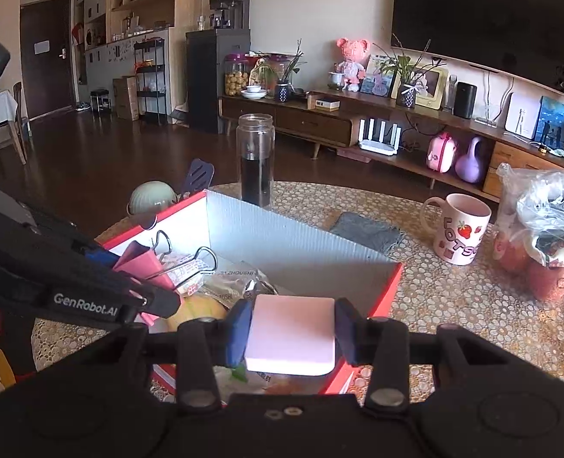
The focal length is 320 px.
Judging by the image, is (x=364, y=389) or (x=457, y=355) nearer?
(x=457, y=355)

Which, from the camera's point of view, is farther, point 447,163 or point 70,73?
point 70,73

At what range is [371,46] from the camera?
1813mm

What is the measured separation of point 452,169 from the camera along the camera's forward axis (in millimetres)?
1659

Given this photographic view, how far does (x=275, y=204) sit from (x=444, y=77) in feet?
5.431

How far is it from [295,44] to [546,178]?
7.356 ft

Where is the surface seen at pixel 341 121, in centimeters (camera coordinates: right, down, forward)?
(35.9, -65.9, 187.2)

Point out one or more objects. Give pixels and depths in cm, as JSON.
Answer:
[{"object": "box", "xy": [301, 247], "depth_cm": 37.6}]

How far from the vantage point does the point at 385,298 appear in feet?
0.901

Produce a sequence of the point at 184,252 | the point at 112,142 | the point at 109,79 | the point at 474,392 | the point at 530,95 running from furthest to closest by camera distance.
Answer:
the point at 109,79, the point at 112,142, the point at 530,95, the point at 184,252, the point at 474,392

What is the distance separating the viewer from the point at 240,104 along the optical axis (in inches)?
90.51

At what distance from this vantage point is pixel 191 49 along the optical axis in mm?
2334

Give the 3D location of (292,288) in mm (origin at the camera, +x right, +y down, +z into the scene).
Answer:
(13, 78, 415)

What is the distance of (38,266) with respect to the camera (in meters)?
0.083

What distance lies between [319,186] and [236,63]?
6.578 feet

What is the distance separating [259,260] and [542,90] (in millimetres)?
1939

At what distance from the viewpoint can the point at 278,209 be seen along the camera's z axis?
23.96 inches

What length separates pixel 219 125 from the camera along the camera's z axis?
253.2 cm
